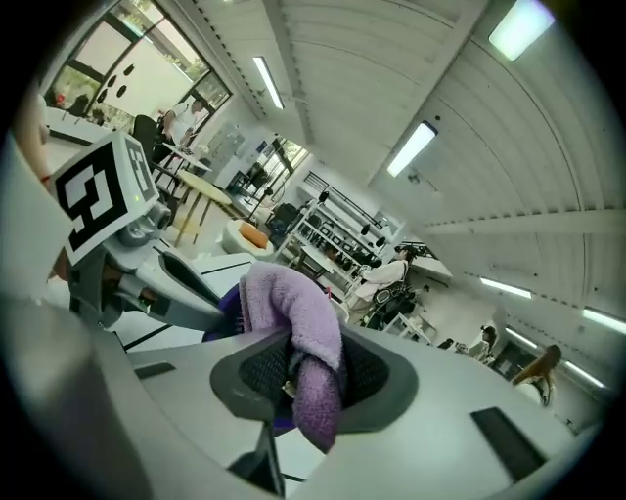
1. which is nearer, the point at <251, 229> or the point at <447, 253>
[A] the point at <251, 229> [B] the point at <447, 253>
[A]
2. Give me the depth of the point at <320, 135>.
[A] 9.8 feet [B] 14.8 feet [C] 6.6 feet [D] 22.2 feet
[A]
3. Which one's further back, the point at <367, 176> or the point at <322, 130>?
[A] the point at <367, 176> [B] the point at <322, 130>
[A]
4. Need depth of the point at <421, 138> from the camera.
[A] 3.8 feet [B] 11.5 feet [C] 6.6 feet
[A]
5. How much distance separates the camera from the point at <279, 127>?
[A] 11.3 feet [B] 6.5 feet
[A]
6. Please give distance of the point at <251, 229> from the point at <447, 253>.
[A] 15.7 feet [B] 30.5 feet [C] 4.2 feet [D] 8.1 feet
[A]
